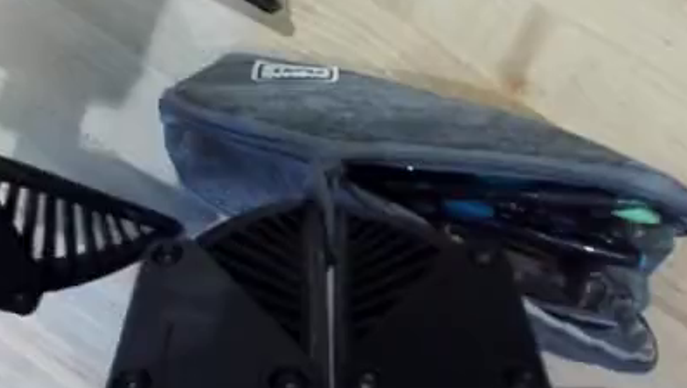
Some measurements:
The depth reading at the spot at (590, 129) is 0.33 m.
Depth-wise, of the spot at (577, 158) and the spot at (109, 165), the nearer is the spot at (577, 158).
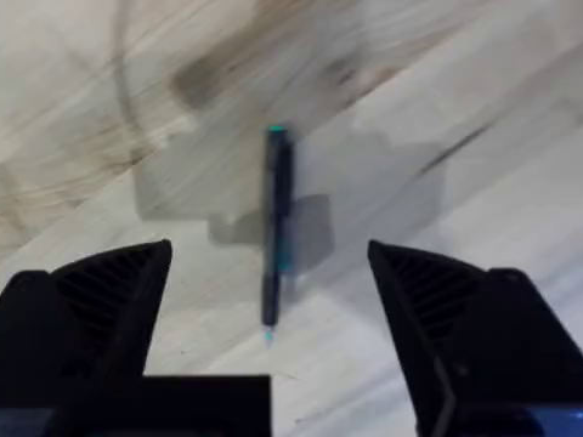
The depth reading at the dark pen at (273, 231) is 0.27 m.
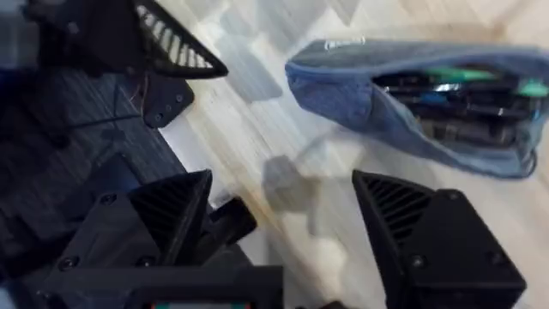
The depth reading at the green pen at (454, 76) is 0.27 m.
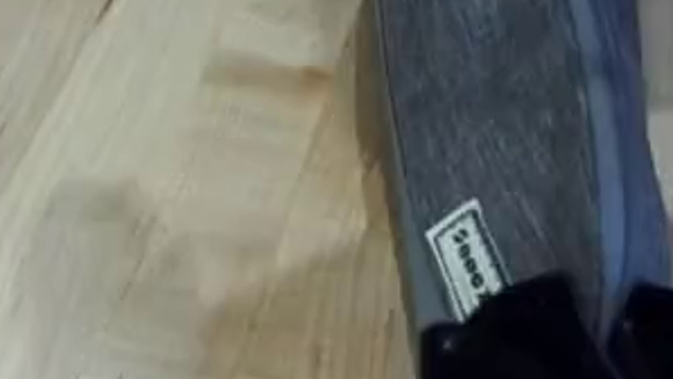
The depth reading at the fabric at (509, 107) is 0.22 m.
